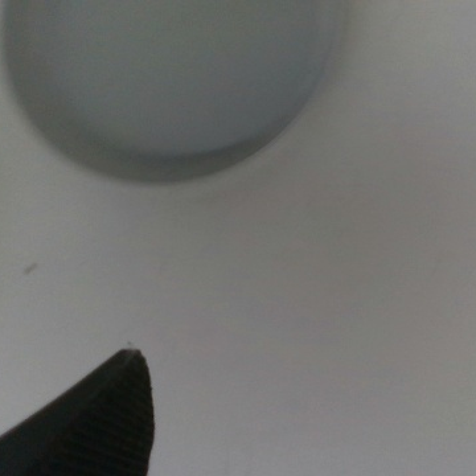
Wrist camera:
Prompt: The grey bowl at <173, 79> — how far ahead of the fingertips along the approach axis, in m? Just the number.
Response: 0.23

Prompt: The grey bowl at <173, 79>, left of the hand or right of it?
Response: left

